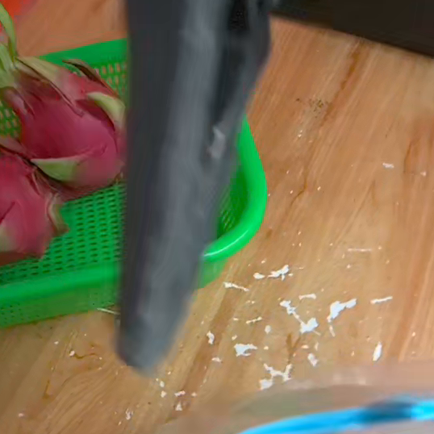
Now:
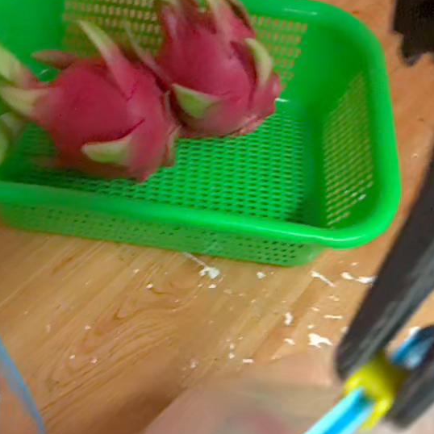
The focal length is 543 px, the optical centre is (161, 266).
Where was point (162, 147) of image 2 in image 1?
[45, 219]
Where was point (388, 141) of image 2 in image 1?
[245, 141]
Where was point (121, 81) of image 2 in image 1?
out of view
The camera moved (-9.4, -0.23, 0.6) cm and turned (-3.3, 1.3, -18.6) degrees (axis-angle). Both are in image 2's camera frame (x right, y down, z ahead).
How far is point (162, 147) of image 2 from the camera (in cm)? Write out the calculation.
Same point in image 1: (45, 219)
Lens distortion: small, but non-square pixels can throw off triangulation
Depth ≈ 47.8 cm
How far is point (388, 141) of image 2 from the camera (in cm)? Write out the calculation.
Same point in image 1: (245, 141)
Lens distortion: small, but non-square pixels can throw off triangulation
Depth ≈ 44.5 cm
